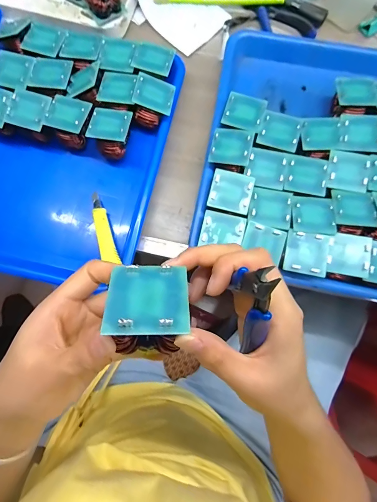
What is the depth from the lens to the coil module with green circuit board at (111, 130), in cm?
36.8
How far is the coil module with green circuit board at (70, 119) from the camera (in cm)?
36.8
